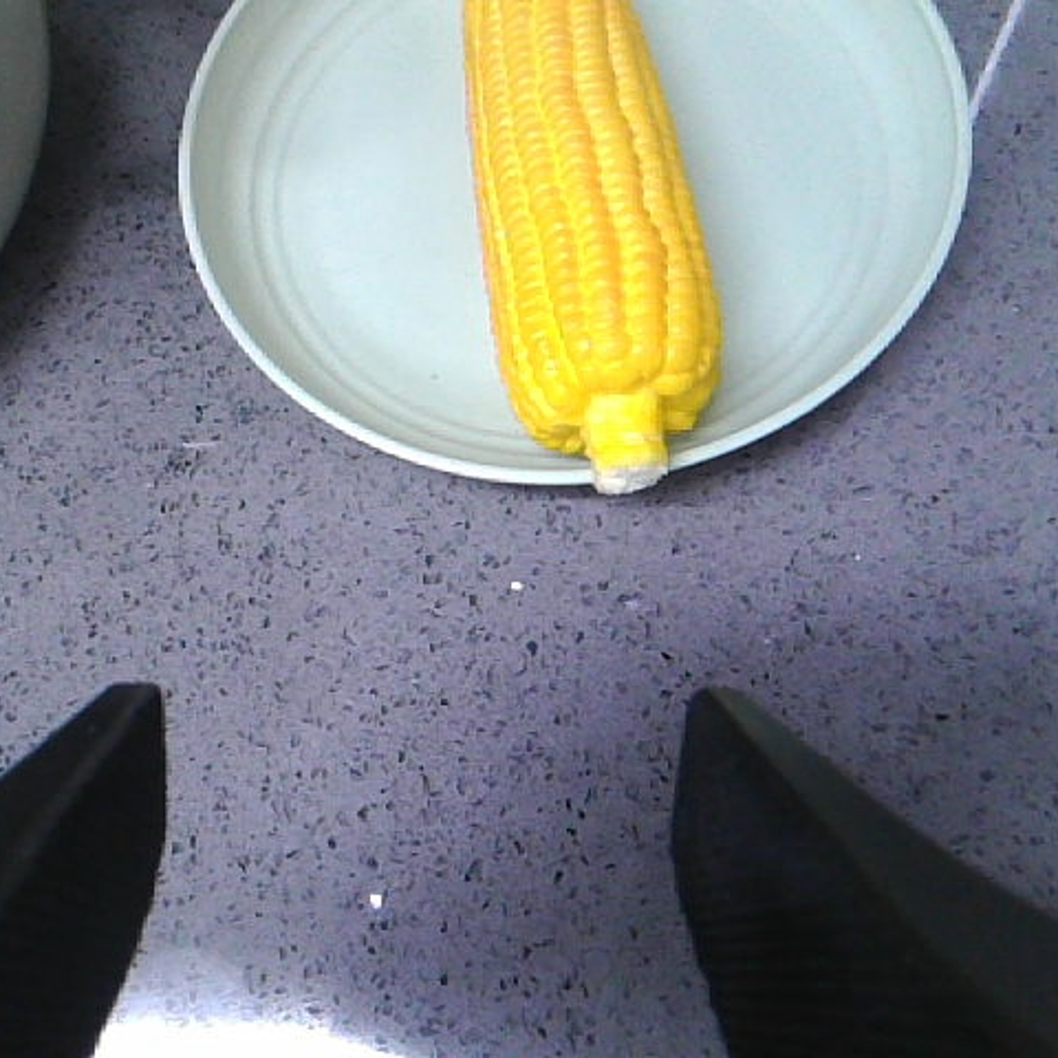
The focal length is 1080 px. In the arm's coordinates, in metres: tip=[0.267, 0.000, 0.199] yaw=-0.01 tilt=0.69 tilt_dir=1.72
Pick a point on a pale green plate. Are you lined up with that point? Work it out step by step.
Pale green plate: pixel (344, 245)
Where the gripper would land if lowered straight down: (491, 805)
Offset right in the image ≈ -0.039 m
Offset up in the image ≈ 0.143 m
Image right, in the arm's axes = (cos(yaw), sin(yaw)) = (cos(-0.01), sin(-0.01)) = (1.000, -0.010)
Image up, in the arm's axes = (-sin(yaw), cos(yaw)) = (0.010, 1.000)
Move = offset right · image right + offset up · image up = -0.039 · (1.000, -0.010) + 0.143 · (0.010, 1.000) = (-0.038, 0.143) m
New position = tip + move = (0.267, 0.000) + (-0.038, 0.143) = (0.229, 0.143) m
Length of the move = √((-0.038)² + 0.143²) = 0.148 m
Lined up (within 0.02 m)? 0.148 ≥ 0.02, so no
